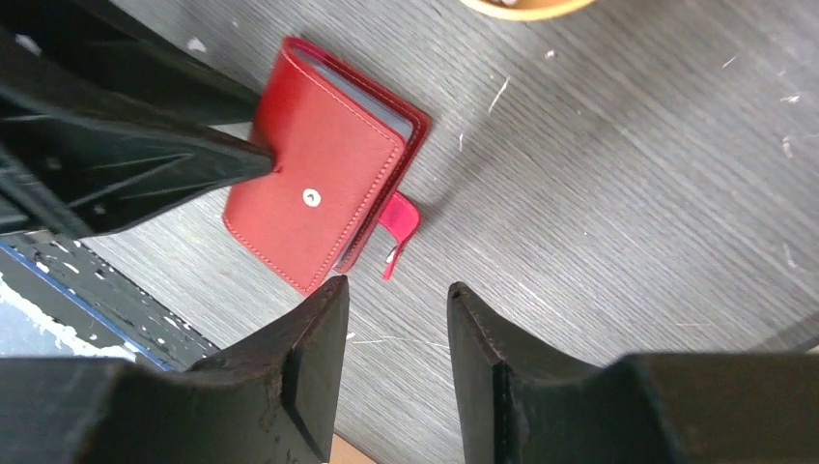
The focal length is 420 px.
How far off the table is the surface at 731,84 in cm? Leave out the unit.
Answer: 0.0
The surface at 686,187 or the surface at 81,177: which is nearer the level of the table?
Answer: surface at 686,187
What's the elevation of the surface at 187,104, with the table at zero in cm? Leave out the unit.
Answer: 2.7
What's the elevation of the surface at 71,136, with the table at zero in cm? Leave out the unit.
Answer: 8.5
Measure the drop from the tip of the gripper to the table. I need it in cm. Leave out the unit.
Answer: 7.2
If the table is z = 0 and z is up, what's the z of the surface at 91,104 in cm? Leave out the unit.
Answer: 8.6
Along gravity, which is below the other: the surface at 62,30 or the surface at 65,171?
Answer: surface at 62,30
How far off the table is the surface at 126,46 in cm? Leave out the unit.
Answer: 4.8
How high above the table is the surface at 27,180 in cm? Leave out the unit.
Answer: 10.0
